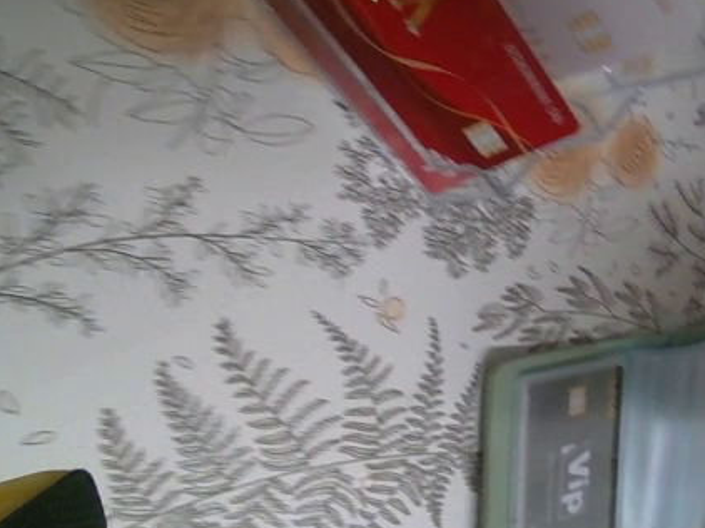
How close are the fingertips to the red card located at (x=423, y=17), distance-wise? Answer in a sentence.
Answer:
From the fingertips, the distance to the red card located at (x=423, y=17) comes to 12.2 cm.
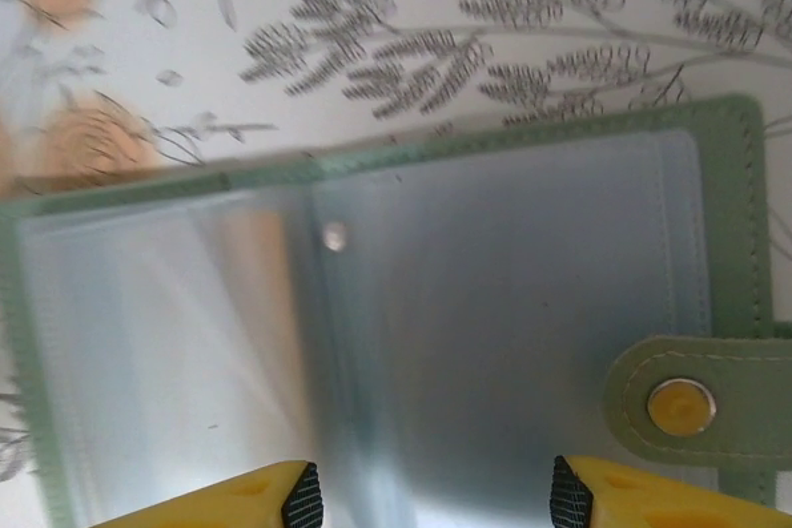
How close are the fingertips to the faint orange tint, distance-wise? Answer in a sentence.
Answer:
From the fingertips, the distance to the faint orange tint comes to 5.5 cm.
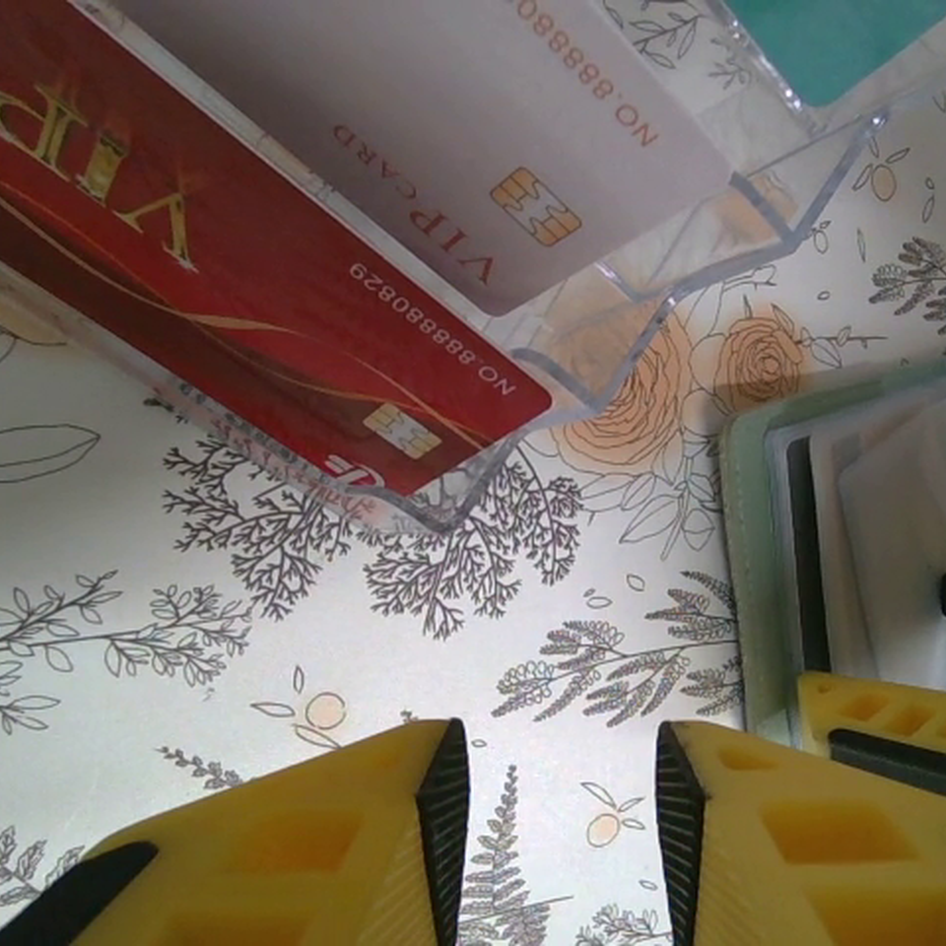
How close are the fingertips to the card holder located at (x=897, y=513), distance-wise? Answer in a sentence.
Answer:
From the fingertips, the distance to the card holder located at (x=897, y=513) comes to 14.3 cm.
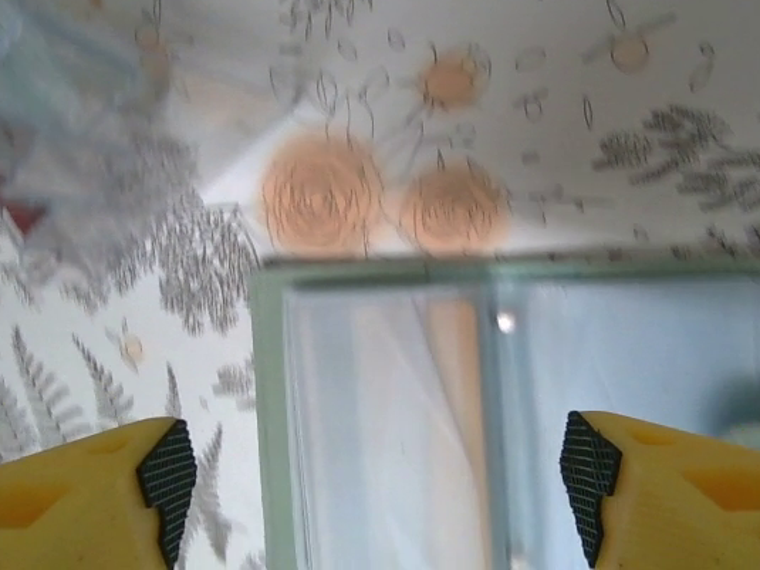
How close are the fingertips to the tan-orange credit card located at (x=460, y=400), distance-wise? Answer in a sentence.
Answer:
From the fingertips, the distance to the tan-orange credit card located at (x=460, y=400) comes to 8.0 cm.
